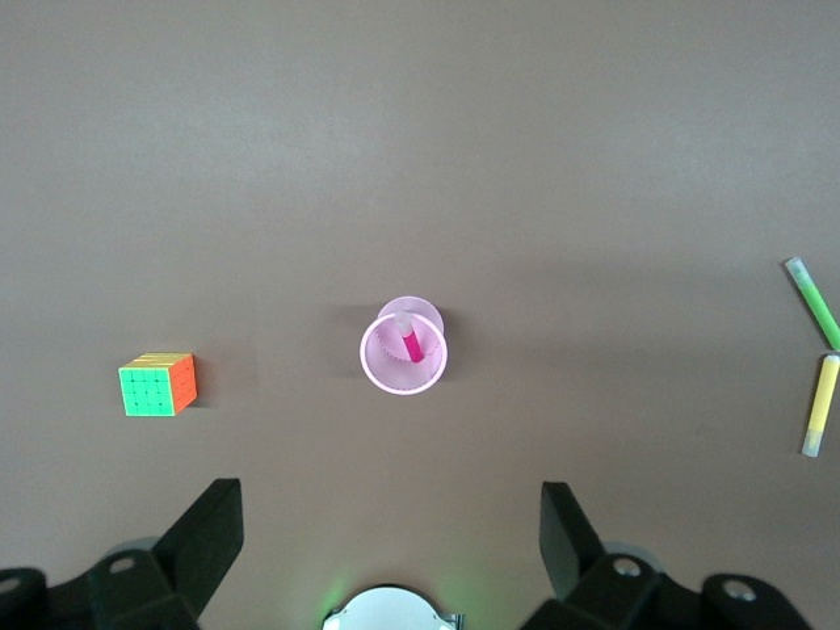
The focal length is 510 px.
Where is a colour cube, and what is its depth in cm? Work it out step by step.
Position in the image: (159, 381)
Edges: (157, 353), (157, 415)
Size in the image = 415 − 353 = 62 px
True size ≈ 7.5 cm
Depth = focal length × true size / size in the image = 510 × 7.5 / 62 = 61.7 cm
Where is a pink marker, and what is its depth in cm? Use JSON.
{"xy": [400, 318], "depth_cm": 50.7}
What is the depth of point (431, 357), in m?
0.60
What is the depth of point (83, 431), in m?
0.67
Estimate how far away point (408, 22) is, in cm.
53.8
